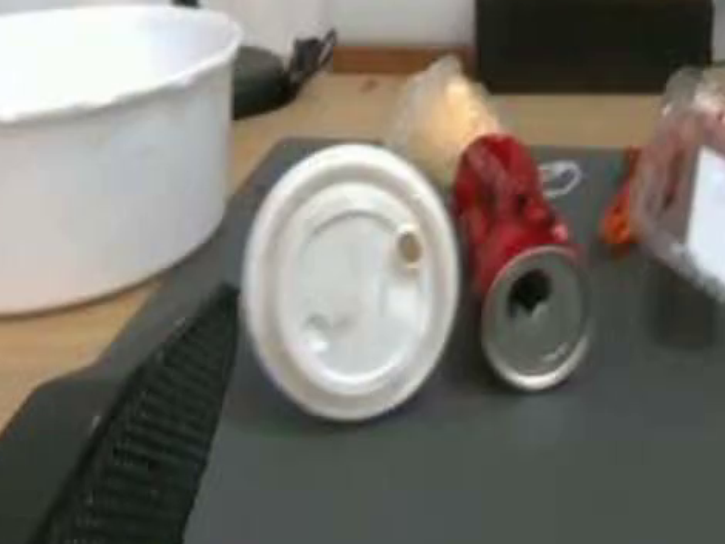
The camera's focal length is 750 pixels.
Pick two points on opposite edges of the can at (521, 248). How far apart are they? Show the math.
Real span ≈ 13.3 cm
Edges: (499, 134), (548, 387)
Span in the image = √((548 − 499)² + (387 − 134)²) = 258 px
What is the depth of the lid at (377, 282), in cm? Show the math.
Real span ≈ 8.9 cm
Edges: (242, 282), (458, 282)
Span in the image = 458 − 242 = 216 px
Depth = focal length × real span ÷ span in the image = 750 × 8.9 ÷ 216 = 30.9 cm
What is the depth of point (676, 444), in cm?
31.5
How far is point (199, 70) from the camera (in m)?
0.41
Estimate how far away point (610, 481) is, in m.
0.30
